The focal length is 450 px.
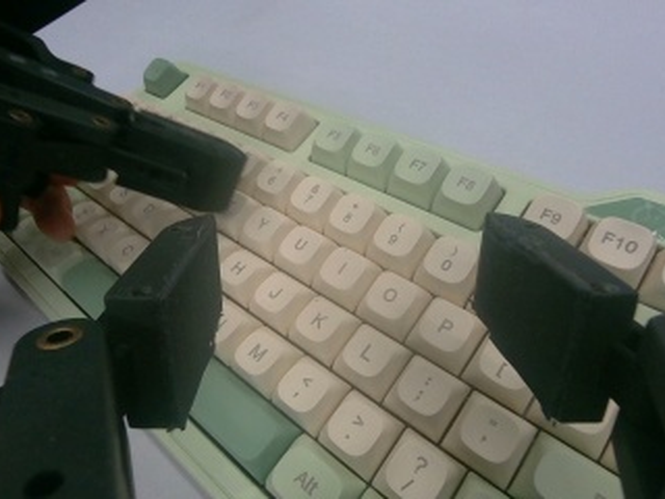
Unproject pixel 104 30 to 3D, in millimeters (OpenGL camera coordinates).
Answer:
(-192, 185, -372)

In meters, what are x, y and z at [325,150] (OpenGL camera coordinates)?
(-0.003, 0.039, -0.177)

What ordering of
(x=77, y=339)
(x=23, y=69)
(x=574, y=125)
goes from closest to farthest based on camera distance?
(x=77, y=339) → (x=23, y=69) → (x=574, y=125)

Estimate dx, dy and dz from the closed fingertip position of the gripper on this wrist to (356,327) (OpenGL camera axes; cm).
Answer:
(0.2, -1.8, -2.7)

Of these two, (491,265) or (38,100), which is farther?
(38,100)

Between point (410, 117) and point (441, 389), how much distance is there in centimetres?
15.4

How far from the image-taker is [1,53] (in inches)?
5.72

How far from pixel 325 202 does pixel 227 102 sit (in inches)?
3.20

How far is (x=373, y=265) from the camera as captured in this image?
0.488 feet

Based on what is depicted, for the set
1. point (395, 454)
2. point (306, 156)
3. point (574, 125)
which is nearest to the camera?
point (395, 454)

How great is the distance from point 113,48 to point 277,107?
0.769 feet

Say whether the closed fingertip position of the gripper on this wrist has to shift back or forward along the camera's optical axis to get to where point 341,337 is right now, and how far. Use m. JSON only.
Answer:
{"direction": "forward", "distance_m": 0.025}

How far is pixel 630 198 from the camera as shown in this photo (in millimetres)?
145

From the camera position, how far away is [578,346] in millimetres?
70

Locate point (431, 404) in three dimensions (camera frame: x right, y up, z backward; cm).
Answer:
(2.6, -4.1, -12.0)

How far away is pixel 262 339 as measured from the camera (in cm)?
14.2

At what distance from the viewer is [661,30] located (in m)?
0.235

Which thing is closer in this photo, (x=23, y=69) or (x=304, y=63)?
(x=23, y=69)

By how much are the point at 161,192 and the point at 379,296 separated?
81mm

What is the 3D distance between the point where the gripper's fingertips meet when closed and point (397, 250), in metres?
0.038

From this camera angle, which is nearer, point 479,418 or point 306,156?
point 479,418

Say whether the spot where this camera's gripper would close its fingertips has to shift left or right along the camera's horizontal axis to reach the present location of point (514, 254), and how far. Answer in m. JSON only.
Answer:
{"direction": "right", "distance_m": 0.029}

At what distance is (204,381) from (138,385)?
73 millimetres

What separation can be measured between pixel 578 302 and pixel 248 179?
0.450 feet

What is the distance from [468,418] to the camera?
0.117 metres

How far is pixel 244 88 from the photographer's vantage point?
209 mm

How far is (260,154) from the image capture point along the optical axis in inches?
7.28
